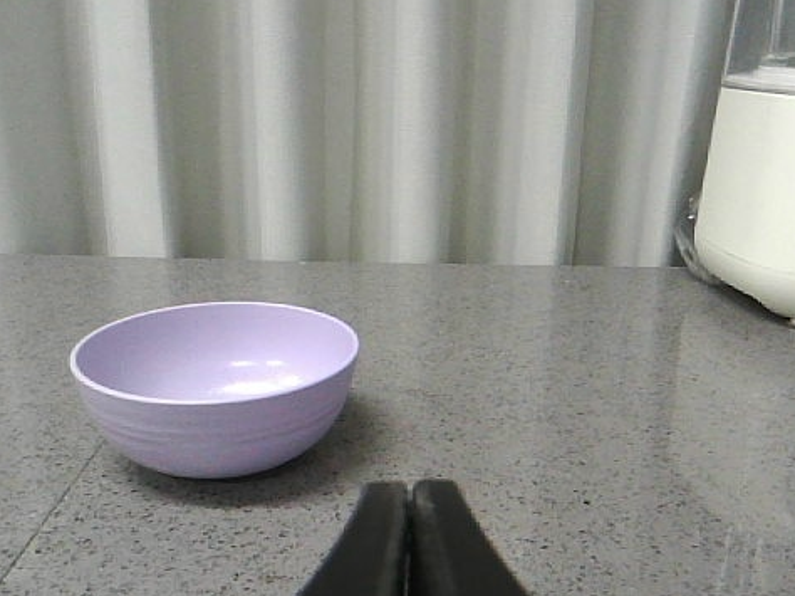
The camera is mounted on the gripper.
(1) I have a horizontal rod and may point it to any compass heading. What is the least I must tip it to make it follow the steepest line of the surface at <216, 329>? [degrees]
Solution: 68
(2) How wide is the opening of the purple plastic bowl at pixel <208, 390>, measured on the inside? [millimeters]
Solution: 129
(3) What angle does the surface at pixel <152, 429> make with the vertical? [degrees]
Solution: 16
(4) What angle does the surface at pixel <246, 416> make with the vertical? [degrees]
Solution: 12
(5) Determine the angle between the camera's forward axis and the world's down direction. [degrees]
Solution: 73
